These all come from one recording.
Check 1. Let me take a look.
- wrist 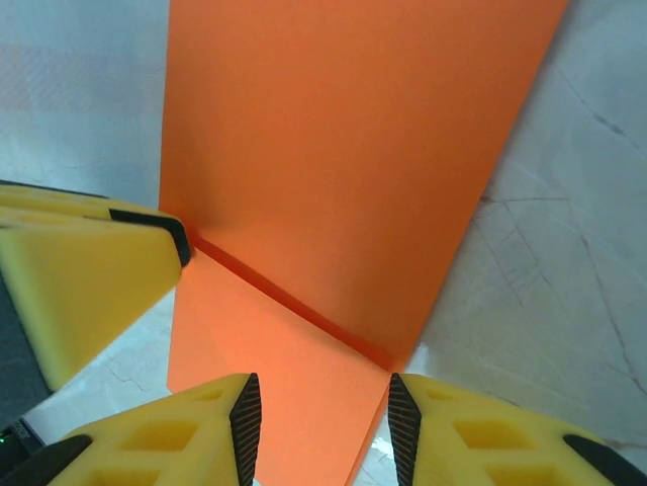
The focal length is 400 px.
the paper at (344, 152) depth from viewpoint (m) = 0.098
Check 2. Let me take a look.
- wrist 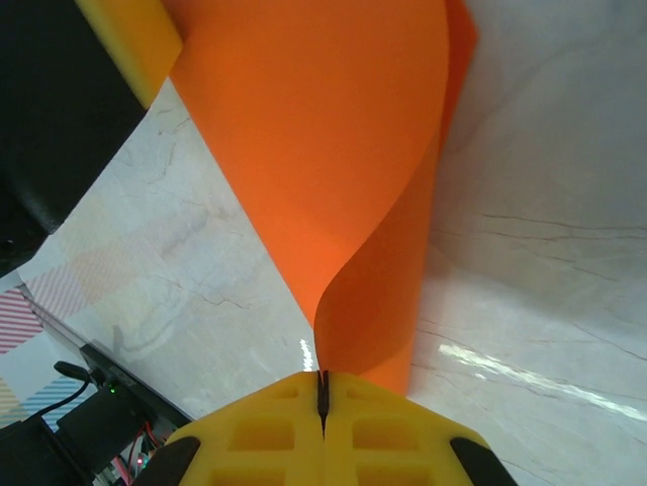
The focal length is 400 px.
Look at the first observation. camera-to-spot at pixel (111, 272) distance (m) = 0.091
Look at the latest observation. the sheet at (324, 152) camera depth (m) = 0.110
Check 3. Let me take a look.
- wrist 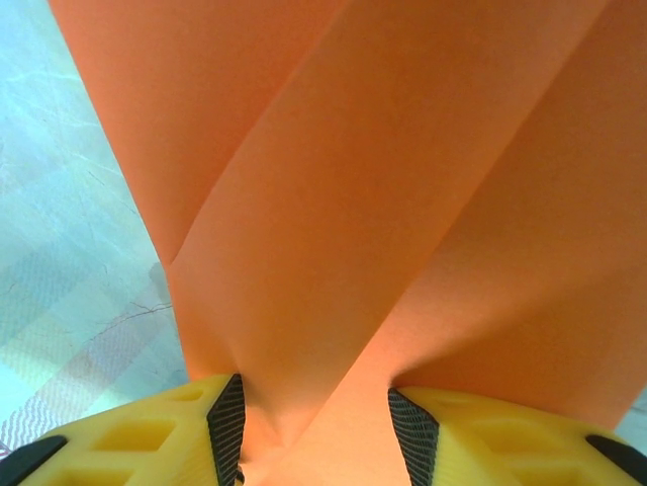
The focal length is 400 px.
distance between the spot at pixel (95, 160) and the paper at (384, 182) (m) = 0.063
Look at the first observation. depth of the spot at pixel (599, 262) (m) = 0.072
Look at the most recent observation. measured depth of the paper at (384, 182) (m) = 0.054
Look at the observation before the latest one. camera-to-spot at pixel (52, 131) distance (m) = 0.085
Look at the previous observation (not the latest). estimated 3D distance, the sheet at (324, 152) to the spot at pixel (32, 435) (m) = 0.379
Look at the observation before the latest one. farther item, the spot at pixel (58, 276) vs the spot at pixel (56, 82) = spot at pixel (58, 276)
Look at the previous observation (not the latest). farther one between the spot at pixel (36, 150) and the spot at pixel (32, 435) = spot at pixel (32, 435)
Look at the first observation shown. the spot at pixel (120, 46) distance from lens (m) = 0.146
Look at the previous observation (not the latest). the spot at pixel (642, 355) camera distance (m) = 0.084
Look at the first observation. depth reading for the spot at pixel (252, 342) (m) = 0.138
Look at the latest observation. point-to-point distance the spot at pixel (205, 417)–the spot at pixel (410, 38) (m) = 0.065
